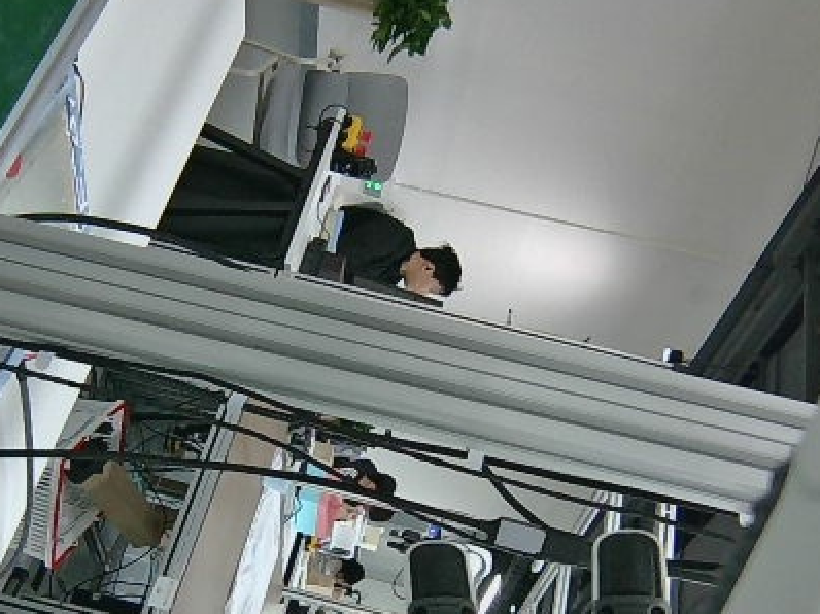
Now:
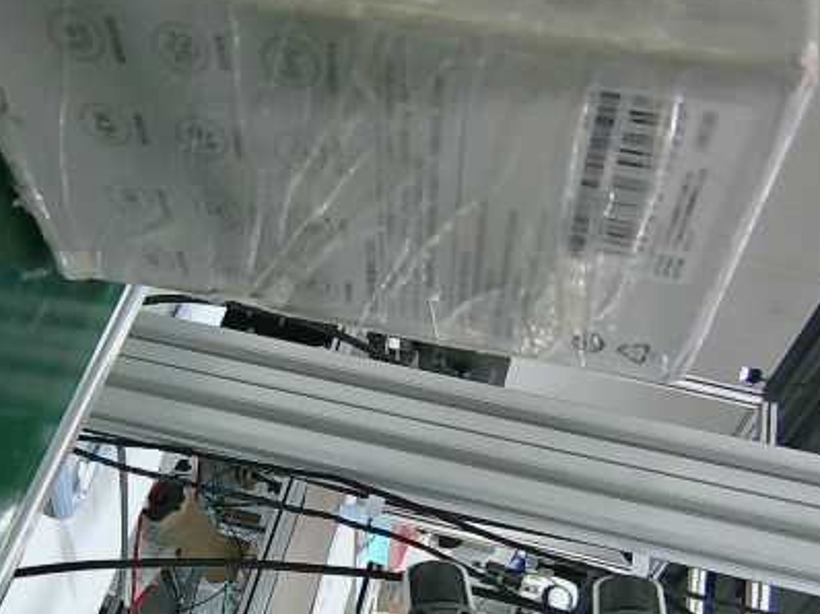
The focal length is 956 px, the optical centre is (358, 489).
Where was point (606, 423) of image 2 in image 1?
[445, 329]
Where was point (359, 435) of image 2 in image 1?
[219, 335]
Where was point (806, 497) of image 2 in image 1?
[617, 397]
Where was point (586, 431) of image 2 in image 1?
[426, 336]
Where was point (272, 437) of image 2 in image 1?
[138, 335]
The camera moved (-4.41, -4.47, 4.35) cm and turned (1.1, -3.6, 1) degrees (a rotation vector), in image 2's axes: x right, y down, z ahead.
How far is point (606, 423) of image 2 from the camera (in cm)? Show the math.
Same point in image 1: (445, 329)
Lens distortion: small
Without the rotation = (445, 329) rotated by (-1.1, 3.6, -1) degrees = (503, 345)
Disparity in x = 503 − 606 = -103 px
Pixels from centre = 503 − 358 = 145 px
Depth = (focal length × move right − pixels from centre × move ahead) / disparity = (956 × (-4.41) − 145 × 4.35) / (-103) = (-4215.96 − 630.75) / (-103) = -4846.71 / (-103) = 47.1 cm
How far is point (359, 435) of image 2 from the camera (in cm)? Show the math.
Same point in image 1: (219, 335)
Lens distortion: small
Without the rotation = (219, 335) rotated by (-1.1, 3.6, -1) degrees = (278, 357)
Disparity in x = 278 − 359 = -81 px
Pixels from centre = 278 − 358 = -80 px
Depth = (focal length × move right − pixels from centre × move ahead) / disparity = (956 × (-4.41) − (-80) × 4.35) / (-81) = (-4215.96 − (-348)) / (-81) = -3867.96 / (-81) = 47.8 cm
